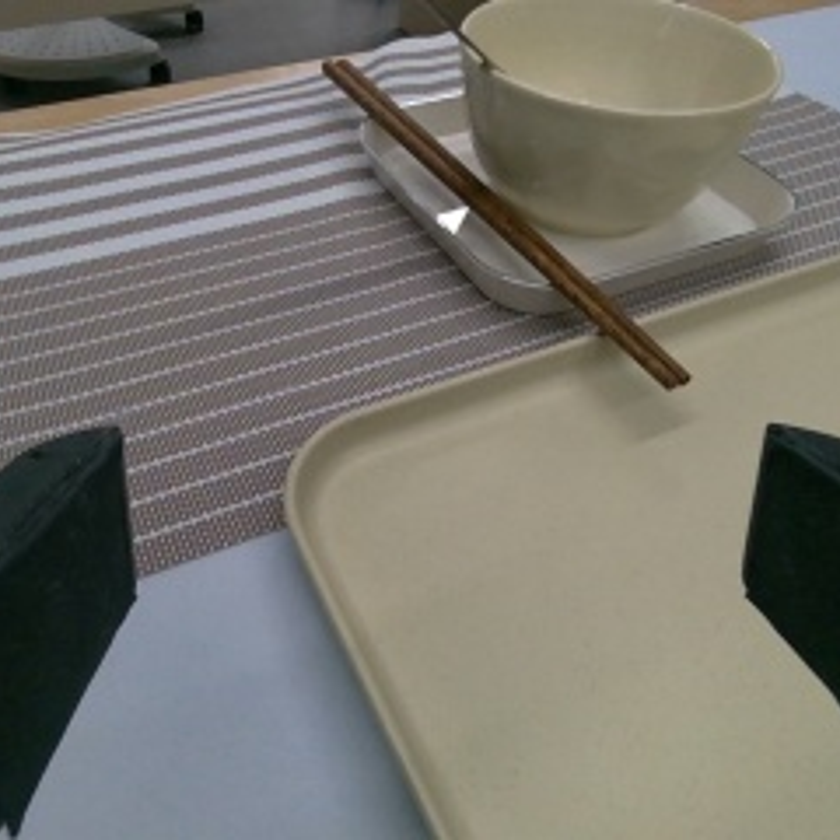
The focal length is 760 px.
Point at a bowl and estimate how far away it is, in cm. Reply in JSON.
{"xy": [603, 82], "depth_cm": 34.1}
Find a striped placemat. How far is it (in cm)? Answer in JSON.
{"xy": [204, 288], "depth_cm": 29.0}
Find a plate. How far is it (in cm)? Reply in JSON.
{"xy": [740, 208], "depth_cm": 32.9}
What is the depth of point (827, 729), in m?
0.178
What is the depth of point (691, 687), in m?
0.184
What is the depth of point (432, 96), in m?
0.407
